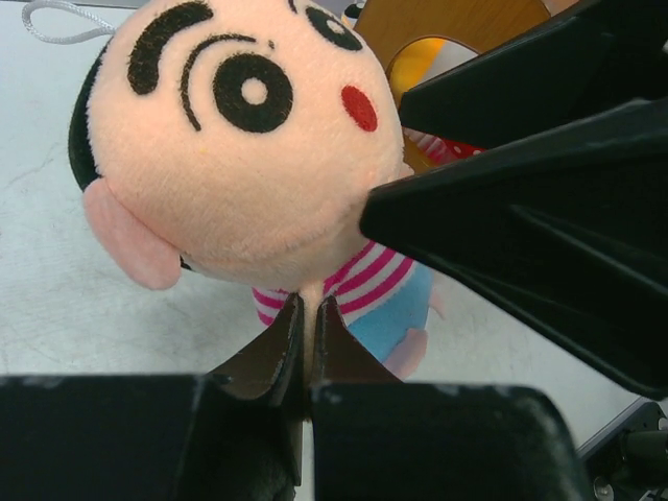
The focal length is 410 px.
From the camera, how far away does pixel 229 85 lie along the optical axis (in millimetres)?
100

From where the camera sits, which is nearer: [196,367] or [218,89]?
[218,89]

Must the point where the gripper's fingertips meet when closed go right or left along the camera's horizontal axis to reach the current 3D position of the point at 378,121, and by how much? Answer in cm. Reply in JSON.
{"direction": "right", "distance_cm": 1.9}

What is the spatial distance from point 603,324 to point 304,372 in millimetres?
71

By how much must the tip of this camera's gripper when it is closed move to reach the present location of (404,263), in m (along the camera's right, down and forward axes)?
(0.033, -0.014, 0.010)

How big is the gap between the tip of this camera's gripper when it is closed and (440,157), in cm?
22.6

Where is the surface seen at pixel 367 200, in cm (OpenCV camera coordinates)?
(0.9, -1.4, 10.7)

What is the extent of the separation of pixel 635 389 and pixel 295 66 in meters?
0.11

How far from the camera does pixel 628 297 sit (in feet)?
0.30

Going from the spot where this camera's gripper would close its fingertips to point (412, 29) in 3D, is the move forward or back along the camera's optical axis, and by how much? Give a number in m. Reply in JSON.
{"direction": "forward", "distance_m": 0.120}

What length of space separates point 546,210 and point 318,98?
63 millimetres

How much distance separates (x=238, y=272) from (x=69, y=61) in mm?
478

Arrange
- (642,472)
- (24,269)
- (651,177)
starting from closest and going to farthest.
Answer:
(651,177) → (24,269) → (642,472)

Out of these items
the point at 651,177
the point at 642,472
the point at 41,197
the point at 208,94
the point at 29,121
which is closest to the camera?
the point at 651,177

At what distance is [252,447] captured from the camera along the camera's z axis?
0.06m

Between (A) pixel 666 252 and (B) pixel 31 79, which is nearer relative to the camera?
(A) pixel 666 252

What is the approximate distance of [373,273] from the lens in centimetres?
15.1

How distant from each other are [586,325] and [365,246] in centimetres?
7.3

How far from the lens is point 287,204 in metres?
0.11

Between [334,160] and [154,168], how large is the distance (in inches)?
1.76

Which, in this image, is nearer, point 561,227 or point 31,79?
point 561,227

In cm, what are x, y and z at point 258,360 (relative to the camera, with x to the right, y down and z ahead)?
(-1.5, 2.2, 8.6)

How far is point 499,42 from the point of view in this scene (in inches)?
9.72

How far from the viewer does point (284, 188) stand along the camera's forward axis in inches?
4.11

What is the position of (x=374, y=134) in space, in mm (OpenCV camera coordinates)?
(12, -35, 119)

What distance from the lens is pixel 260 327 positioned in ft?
1.33

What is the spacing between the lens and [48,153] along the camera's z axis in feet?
1.30
